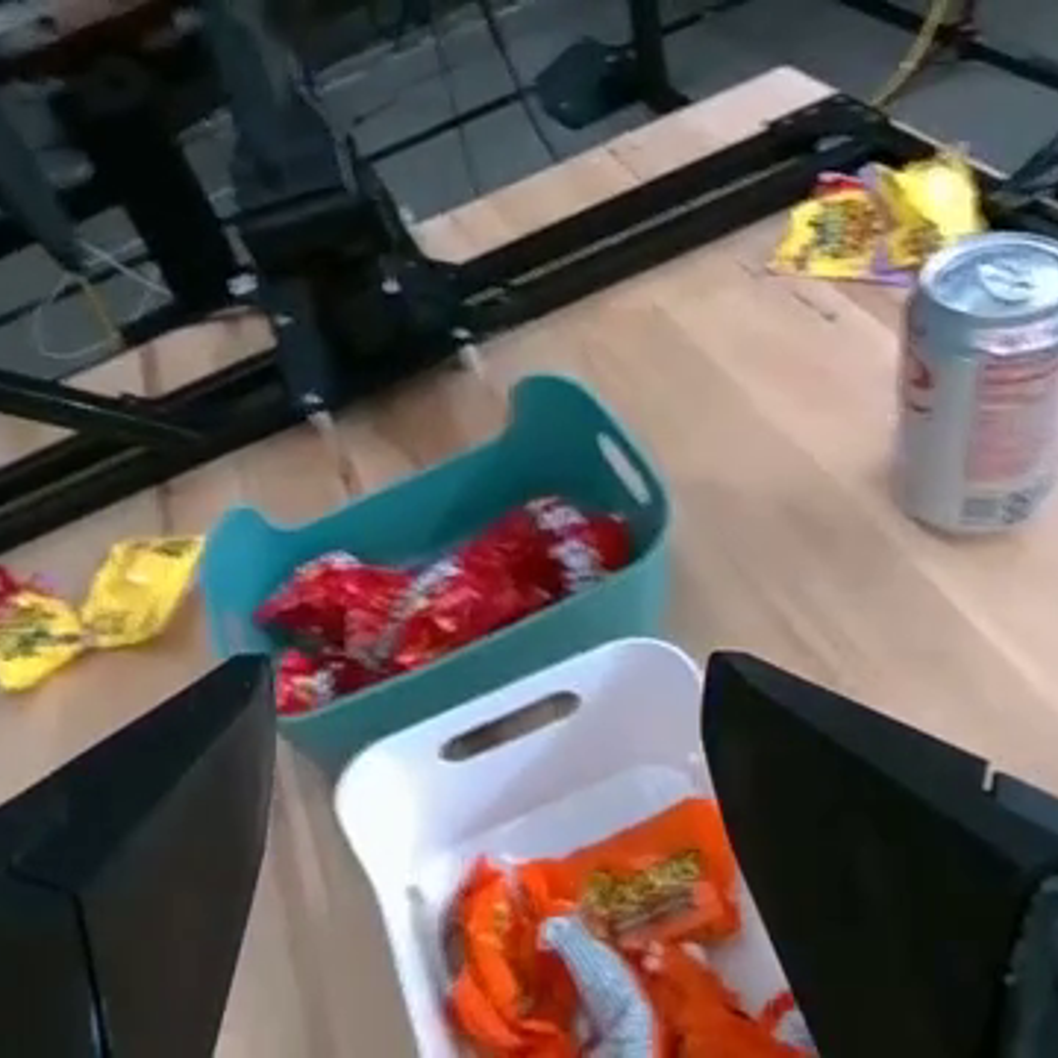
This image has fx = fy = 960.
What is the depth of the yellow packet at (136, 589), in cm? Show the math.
Real size ≈ 7.9 cm
Edge pixels: (100, 649), (168, 539)
Size in pixels = √((168 − 100)² + (649 − 539)²) = 129 px
Distance = focal length × real size ÷ size in pixels = 960 × 7.9 ÷ 129 = 58.8 cm
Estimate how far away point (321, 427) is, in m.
0.628
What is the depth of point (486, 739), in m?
0.390
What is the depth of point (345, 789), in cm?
34.8
